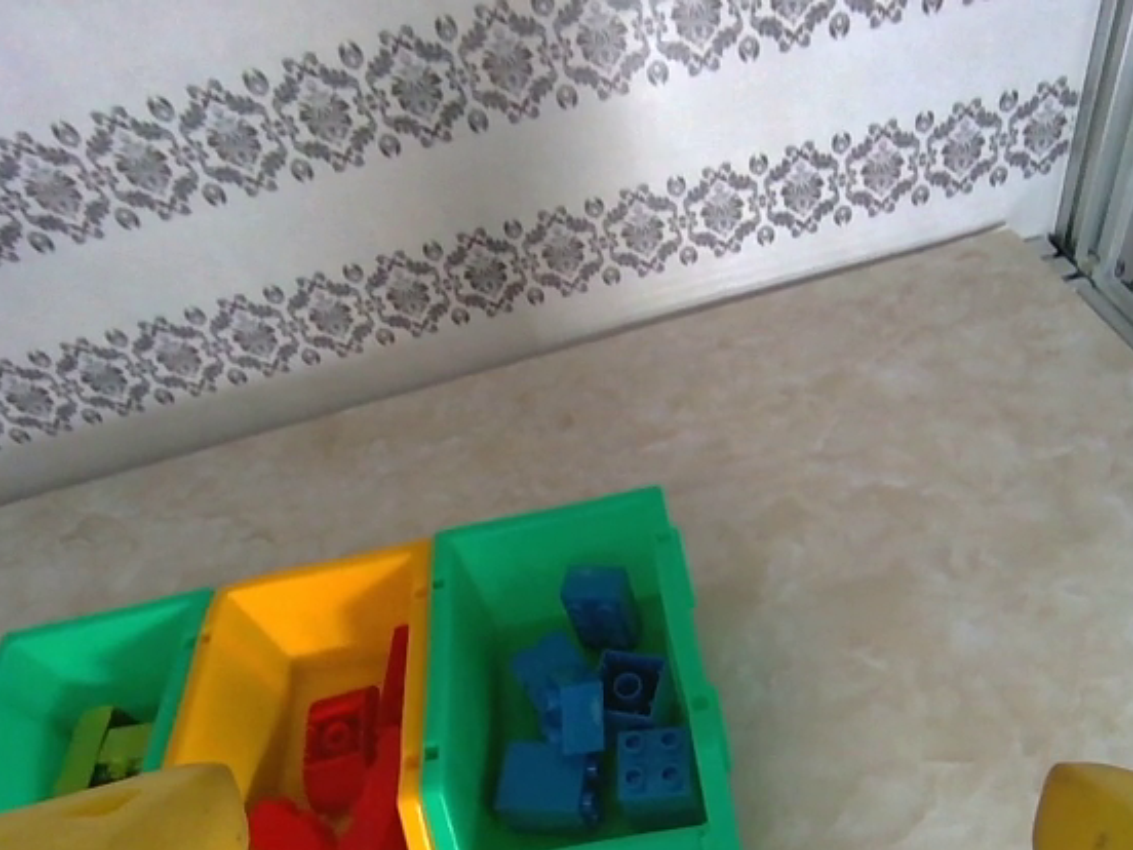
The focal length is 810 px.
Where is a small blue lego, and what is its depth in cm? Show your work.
Pixel: (598, 596)
Edge pixels: (565, 606), (635, 606)
Size in the image = 635 - 565 = 70 px
Actual size ≈ 3.6 cm
Depth = focal length × actual size / size in the image = 810 × 3.6 / 70 = 41.7 cm
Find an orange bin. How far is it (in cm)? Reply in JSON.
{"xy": [296, 637], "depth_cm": 44.8}
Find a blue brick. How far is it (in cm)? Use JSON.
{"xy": [657, 764], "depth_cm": 35.0}
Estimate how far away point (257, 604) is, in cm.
42.4
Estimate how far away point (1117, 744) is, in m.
0.36
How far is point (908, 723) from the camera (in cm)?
38.4
